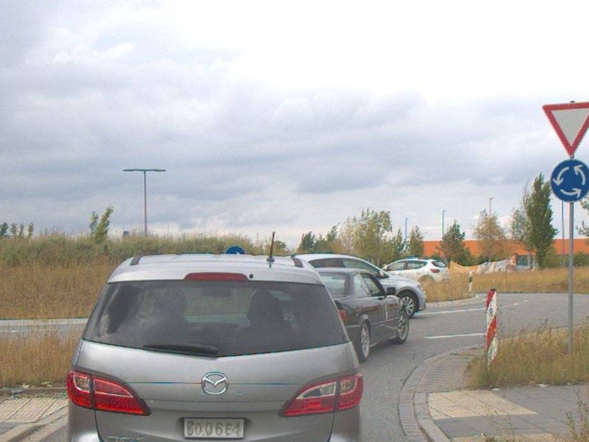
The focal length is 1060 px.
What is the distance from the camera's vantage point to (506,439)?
8.91 metres

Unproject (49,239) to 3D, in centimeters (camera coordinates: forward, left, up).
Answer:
(3183, 748, -54)

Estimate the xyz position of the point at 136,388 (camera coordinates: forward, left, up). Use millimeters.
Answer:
(5538, 838, -846)

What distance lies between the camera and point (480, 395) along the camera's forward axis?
40.1 ft

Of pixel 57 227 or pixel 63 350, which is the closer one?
pixel 63 350

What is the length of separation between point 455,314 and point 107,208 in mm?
13571

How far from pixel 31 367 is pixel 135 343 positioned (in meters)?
7.69

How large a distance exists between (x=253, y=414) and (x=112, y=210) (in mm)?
29477

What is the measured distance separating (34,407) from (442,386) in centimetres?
507

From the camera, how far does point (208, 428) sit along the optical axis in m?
5.57

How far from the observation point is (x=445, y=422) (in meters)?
10.1

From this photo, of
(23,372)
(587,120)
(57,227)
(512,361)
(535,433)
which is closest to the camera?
(535,433)

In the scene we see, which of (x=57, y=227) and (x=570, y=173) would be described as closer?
(x=570, y=173)

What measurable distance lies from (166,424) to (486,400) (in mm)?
6903

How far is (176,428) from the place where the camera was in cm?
555

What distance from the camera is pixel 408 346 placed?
17.9m

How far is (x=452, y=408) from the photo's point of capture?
36.7ft

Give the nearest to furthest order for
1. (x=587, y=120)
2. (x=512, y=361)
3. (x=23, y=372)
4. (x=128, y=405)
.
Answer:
(x=128, y=405), (x=23, y=372), (x=512, y=361), (x=587, y=120)

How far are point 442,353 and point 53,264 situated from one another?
1660 centimetres

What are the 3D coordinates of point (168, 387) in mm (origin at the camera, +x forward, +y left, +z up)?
(5512, 662, -838)

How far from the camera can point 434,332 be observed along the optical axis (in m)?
20.3

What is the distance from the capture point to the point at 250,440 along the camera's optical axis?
19.2 ft

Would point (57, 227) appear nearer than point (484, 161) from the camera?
No
